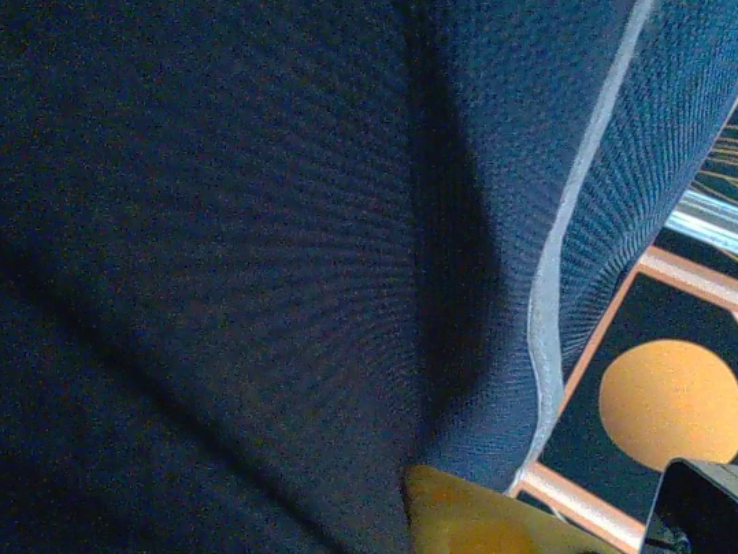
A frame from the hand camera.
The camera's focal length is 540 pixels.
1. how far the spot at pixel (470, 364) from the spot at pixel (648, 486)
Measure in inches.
28.9
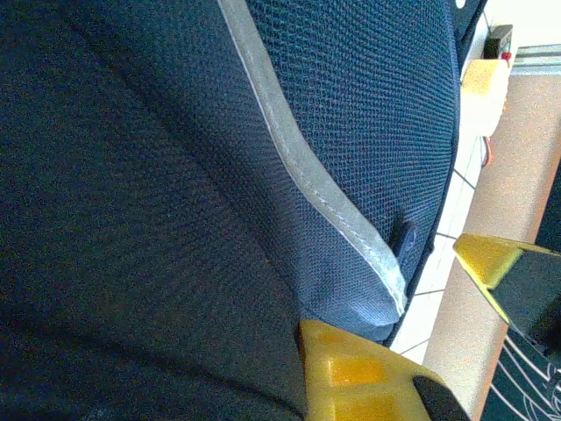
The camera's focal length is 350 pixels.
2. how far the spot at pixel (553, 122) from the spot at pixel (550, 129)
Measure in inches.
0.6
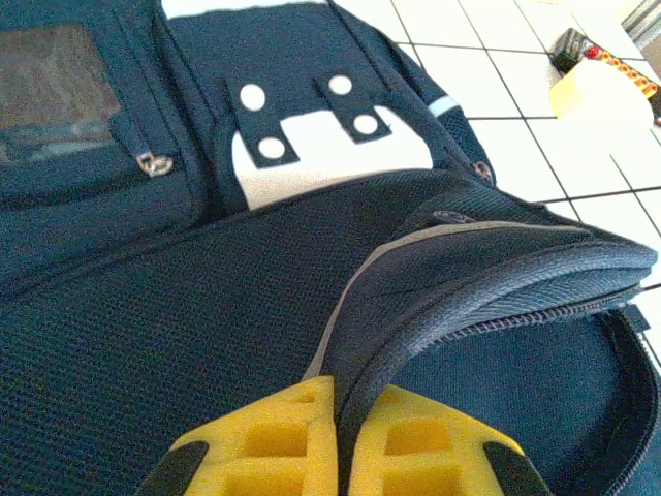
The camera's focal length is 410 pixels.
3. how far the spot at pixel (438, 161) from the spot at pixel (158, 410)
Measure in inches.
7.7
